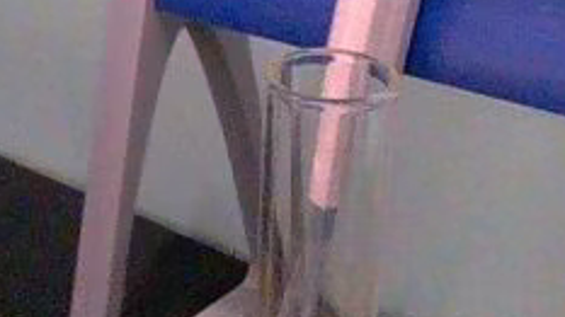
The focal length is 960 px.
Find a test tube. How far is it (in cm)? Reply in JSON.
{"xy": [335, 177], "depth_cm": 11.4}
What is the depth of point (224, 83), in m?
0.464
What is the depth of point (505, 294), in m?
0.483
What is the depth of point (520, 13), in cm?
30.3
